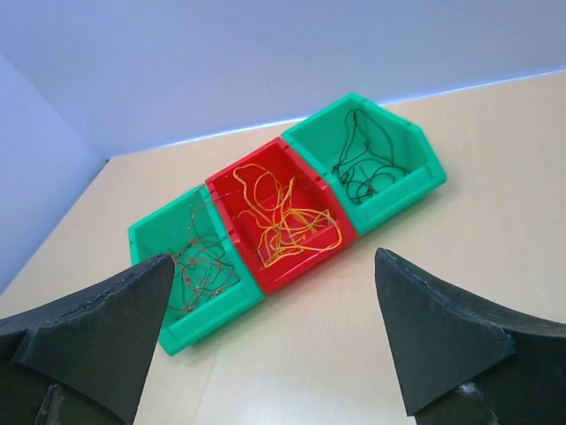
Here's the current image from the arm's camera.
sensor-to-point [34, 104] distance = 75 cm
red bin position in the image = [305, 266]
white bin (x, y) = Not in this picture
